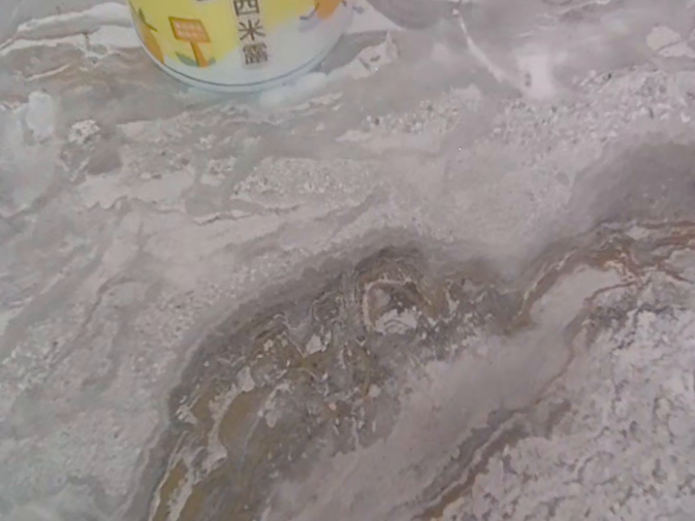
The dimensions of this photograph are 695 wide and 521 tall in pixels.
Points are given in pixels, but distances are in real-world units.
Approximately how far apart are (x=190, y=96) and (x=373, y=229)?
73 mm

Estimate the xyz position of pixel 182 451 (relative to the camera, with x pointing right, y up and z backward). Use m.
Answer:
(-0.043, -0.047, -0.181)

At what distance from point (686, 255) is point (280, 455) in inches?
5.06

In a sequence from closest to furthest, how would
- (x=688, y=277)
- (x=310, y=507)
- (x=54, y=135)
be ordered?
(x=310, y=507), (x=688, y=277), (x=54, y=135)

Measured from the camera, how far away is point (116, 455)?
18.1 cm

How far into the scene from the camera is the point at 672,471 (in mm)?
175

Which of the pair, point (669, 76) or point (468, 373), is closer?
point (468, 373)

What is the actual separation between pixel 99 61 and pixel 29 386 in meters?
0.102

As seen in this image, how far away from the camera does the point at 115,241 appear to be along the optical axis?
20.7cm

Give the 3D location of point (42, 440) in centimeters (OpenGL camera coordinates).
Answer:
(-7.9, -4.4, -18.4)

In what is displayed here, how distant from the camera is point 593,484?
0.174 meters

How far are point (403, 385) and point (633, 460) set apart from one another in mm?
63

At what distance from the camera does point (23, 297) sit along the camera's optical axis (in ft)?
0.657

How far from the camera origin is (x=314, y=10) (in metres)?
0.214

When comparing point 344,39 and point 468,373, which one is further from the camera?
point 344,39

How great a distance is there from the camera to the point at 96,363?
0.192m

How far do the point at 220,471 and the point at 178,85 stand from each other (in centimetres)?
11.7

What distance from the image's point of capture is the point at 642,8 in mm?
238

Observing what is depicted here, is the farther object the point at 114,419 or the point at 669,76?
the point at 669,76

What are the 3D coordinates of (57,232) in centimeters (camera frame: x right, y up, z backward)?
(-8.4, 0.7, -20.9)

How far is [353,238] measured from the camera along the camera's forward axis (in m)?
0.205

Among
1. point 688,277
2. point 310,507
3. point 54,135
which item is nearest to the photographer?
point 310,507

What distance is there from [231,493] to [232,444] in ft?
0.039
